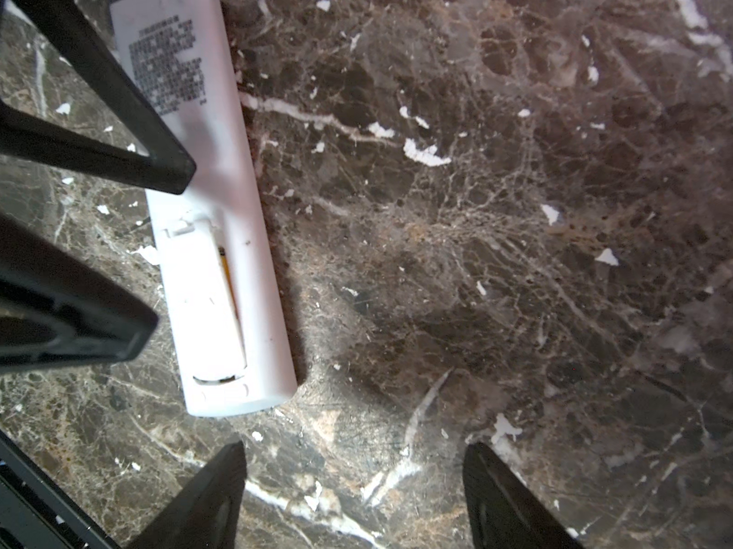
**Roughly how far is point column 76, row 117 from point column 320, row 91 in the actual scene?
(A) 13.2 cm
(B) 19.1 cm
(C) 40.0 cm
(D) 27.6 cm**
(A) 13.2 cm

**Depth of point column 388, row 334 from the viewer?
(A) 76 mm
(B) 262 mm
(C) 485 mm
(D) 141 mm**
(D) 141 mm

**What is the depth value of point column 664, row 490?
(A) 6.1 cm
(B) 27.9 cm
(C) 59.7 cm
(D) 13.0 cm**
(D) 13.0 cm

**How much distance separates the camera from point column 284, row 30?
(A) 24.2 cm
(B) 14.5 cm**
(B) 14.5 cm

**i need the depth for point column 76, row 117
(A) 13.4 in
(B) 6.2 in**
(B) 6.2 in

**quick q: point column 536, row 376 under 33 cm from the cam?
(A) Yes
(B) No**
(A) Yes

